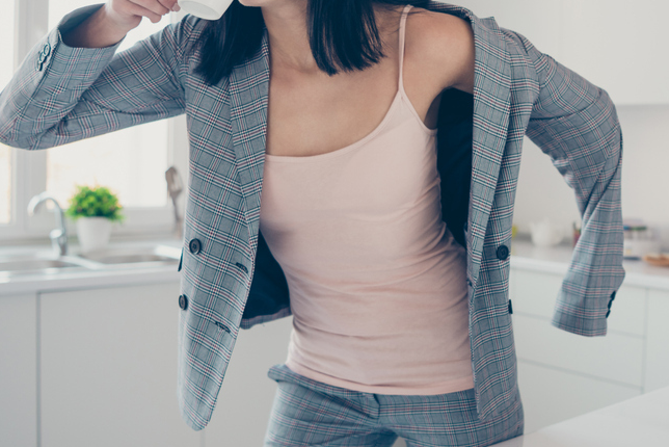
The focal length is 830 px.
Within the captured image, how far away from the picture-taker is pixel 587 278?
1.26 metres

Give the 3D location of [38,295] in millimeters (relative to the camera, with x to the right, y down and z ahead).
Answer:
(-790, 193, 2404)

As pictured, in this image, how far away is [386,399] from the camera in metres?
1.25

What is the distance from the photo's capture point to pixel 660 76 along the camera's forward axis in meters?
2.82

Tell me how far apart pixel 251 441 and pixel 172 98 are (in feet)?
5.85

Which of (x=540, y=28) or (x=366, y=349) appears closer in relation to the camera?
(x=366, y=349)

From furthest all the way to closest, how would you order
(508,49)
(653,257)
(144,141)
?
(144,141)
(653,257)
(508,49)

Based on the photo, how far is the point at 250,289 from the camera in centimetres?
133

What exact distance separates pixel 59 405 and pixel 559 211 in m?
2.19

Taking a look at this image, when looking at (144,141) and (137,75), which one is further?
(144,141)

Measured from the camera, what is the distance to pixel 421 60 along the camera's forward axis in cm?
123

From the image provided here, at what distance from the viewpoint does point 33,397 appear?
2419 millimetres

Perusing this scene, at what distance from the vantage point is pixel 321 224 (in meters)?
1.22

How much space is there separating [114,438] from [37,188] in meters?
1.02

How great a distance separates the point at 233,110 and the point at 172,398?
165 centimetres

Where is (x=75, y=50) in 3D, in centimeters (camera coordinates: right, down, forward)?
(-35, -24, 118)

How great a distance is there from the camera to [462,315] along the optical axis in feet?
4.21

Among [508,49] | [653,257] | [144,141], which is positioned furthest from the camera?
[144,141]

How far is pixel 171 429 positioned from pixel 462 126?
1771 millimetres

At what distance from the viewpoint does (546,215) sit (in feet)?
12.1

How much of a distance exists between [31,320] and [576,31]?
212 centimetres

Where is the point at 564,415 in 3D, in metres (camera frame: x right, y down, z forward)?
(0.84, 0.70, 2.96)

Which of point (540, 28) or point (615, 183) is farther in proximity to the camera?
point (540, 28)
